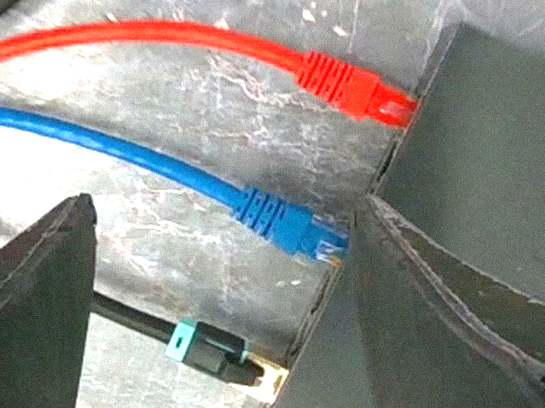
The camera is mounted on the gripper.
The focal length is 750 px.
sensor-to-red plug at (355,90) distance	8.2 inches
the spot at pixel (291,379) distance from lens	8.5 inches
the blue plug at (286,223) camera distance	8.5 inches
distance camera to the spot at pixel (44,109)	9.0 inches
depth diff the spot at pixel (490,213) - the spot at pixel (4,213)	-1.3 inches
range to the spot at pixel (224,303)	9.4 inches
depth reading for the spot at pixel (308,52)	8.4 inches
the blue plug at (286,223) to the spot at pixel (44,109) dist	3.3 inches
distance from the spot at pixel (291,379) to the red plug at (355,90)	3.3 inches
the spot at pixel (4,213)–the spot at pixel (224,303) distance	3.0 inches
